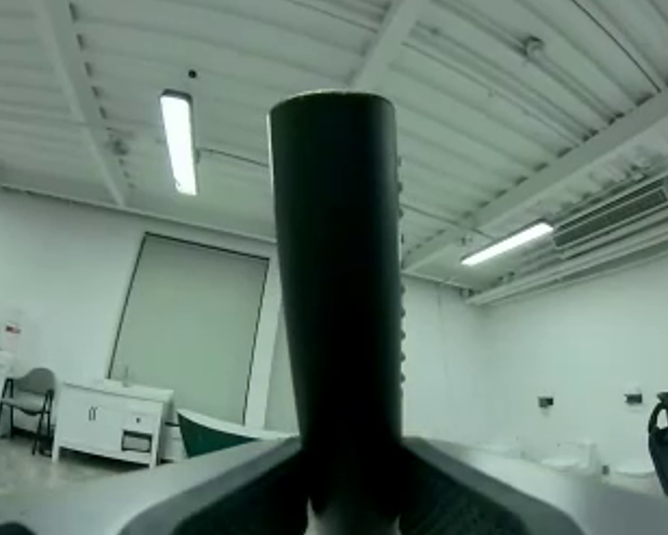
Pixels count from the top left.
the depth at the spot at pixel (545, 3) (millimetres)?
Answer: Looks like 1241 mm.
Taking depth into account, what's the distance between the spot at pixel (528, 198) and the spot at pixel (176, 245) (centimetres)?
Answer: Straight line: 377.0 cm.
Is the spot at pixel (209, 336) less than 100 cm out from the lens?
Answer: nope
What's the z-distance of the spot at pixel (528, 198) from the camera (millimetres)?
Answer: That's 2554 mm.
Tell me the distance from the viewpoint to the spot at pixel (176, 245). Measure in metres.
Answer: 3.735 m, roughly.
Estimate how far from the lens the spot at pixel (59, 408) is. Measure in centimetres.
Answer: The spot at pixel (59, 408) sits about 237.4 cm away.
